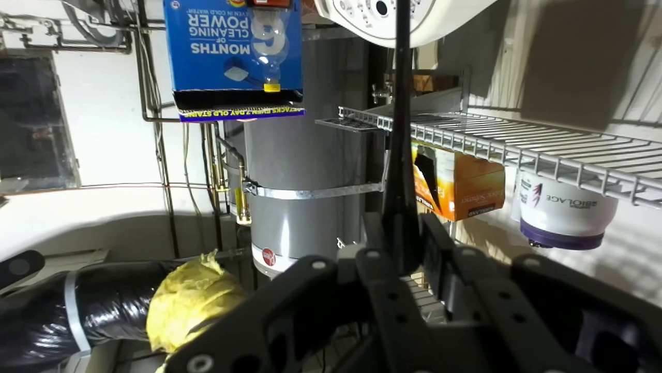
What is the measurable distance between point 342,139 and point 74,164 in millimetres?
1749

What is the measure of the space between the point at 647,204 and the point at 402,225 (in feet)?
0.913

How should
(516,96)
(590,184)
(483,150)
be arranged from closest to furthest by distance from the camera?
(590,184) < (483,150) < (516,96)

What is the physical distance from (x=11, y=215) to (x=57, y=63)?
917 mm

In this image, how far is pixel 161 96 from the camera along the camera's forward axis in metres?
2.221

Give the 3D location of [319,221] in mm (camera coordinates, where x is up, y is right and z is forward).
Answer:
(-123, -55, 1431)

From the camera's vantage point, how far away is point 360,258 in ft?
0.410

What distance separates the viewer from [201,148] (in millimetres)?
2358

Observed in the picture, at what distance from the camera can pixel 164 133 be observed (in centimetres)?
228.9

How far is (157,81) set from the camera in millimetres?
2200

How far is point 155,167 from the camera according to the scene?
232.2 centimetres

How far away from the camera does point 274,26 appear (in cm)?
86.4

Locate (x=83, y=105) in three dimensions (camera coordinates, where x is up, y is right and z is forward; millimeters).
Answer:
(475, -1417, 2148)

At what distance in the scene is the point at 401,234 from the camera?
16.2 centimetres

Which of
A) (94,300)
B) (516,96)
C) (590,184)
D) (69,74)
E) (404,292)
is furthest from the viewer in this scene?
(69,74)

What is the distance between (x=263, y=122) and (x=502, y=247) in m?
0.894

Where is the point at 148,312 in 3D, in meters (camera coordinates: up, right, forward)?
(-0.577, -0.870, 1.777)

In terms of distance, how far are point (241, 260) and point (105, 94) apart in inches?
48.92

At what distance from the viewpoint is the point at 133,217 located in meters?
2.357

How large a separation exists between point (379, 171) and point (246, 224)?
65.2 centimetres

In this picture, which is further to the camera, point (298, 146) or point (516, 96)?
point (298, 146)

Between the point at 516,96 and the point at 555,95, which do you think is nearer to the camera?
the point at 555,95

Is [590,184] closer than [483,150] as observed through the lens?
Yes
